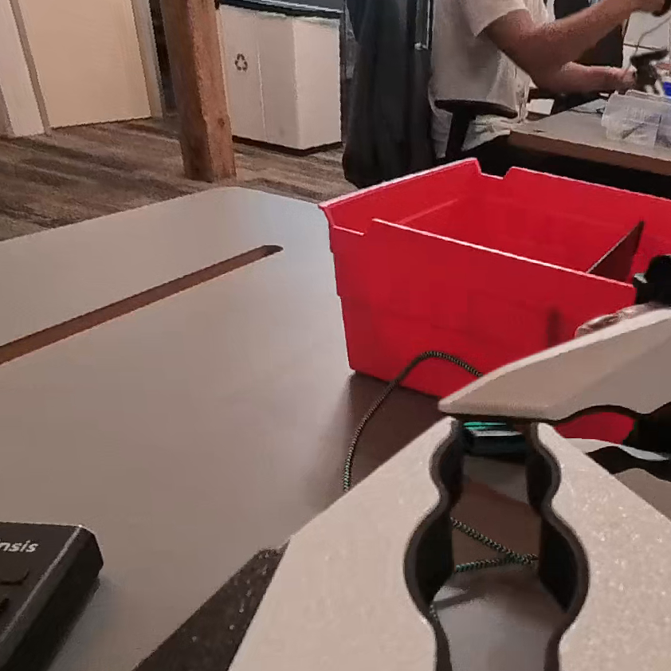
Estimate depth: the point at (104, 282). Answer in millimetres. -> 569mm
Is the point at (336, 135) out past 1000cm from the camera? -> no
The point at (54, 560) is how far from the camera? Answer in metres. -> 0.251m
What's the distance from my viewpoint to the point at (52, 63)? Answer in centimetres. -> 473.2cm
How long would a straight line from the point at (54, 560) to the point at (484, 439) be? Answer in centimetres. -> 17.8cm
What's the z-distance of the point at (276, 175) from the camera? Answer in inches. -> 163.4in
